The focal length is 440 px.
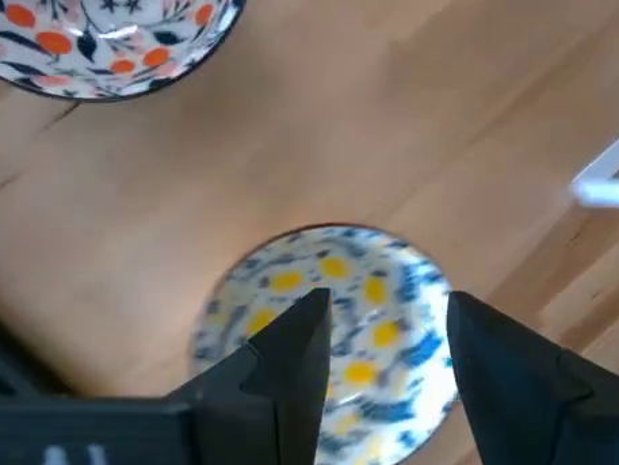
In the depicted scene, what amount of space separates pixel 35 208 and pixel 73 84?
7.6 cm

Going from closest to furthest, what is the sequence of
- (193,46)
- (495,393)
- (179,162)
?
(495,393) < (193,46) < (179,162)

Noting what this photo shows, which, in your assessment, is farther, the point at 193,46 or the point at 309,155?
the point at 309,155

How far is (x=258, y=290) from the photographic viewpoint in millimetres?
226

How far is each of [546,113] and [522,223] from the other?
0.216ft

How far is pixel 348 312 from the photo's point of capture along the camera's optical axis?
232 mm

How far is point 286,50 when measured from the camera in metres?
0.226

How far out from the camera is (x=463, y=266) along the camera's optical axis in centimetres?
24.9

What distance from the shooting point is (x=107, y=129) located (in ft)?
0.725

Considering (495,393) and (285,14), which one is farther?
(285,14)

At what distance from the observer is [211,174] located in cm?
22.8

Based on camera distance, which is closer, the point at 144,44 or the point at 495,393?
the point at 495,393

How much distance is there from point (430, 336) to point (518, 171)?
11.1 cm

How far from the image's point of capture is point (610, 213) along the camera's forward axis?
25.5 centimetres

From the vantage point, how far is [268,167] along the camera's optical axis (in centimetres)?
23.1

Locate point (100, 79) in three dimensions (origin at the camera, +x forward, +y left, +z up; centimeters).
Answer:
(18.6, 8.3, 6.1)

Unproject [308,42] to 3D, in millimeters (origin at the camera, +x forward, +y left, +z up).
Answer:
(226, 0, 97)

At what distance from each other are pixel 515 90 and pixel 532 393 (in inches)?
8.76

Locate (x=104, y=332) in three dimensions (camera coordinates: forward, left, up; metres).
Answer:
(0.232, 0.102, -0.051)

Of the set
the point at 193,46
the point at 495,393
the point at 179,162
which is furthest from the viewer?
the point at 179,162

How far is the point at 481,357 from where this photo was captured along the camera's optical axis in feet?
0.268

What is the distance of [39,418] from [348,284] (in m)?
0.199

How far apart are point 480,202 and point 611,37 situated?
128 millimetres
